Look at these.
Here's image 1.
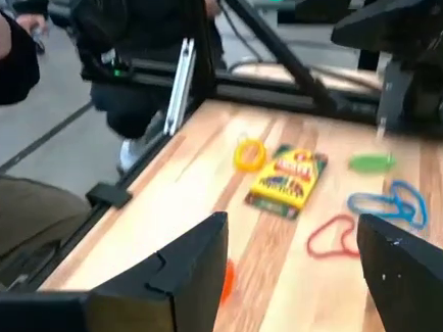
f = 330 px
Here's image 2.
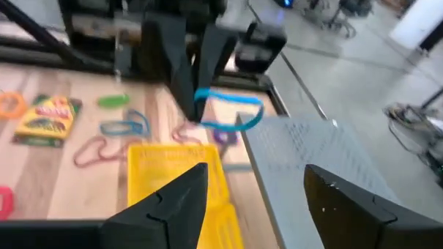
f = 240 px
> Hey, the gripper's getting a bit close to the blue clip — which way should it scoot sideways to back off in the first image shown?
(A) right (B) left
B
